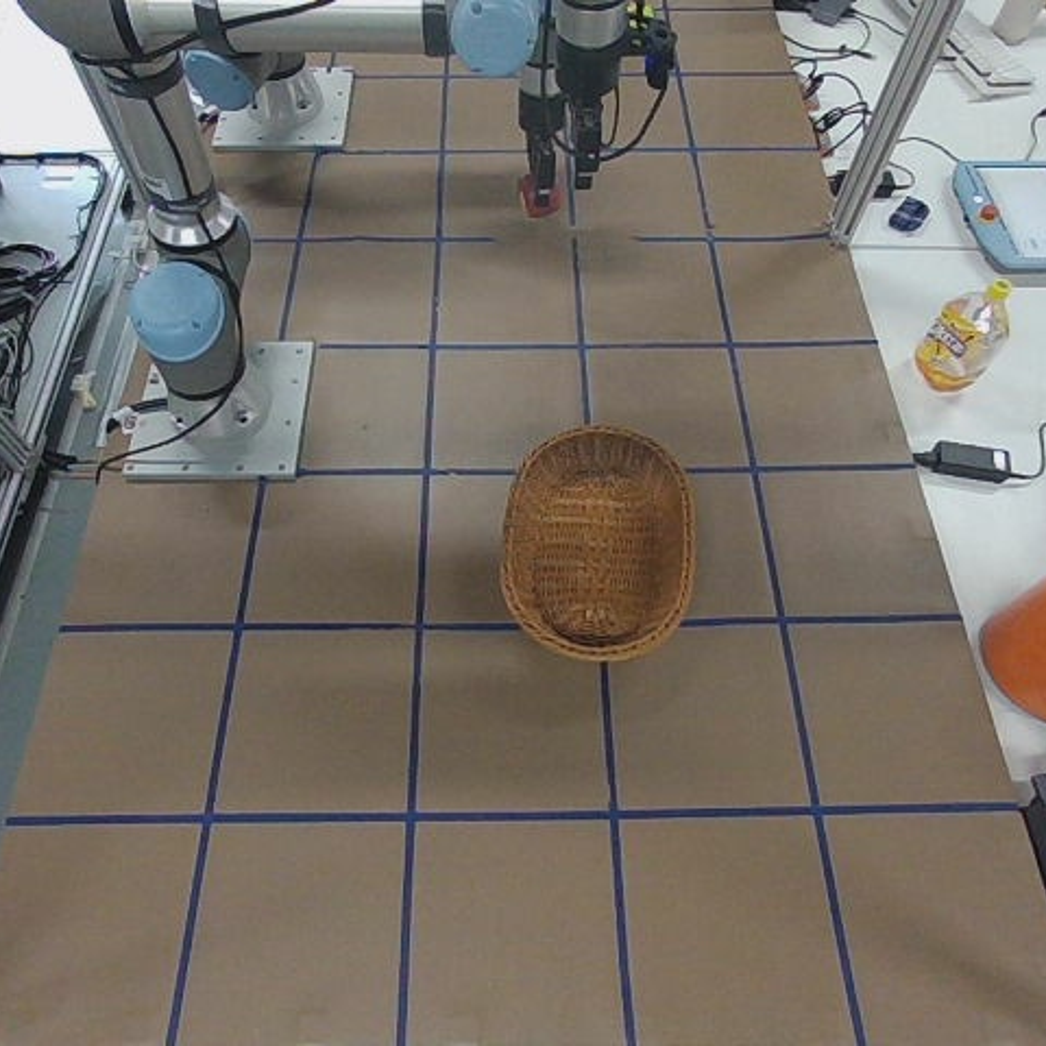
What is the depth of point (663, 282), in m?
1.373
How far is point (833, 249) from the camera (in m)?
1.396
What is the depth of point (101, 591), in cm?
108.7
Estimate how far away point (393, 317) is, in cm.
133.7
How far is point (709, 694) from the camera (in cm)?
101.6
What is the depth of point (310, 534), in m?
1.134
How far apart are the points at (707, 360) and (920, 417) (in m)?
0.371
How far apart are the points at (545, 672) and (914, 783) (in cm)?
45.7
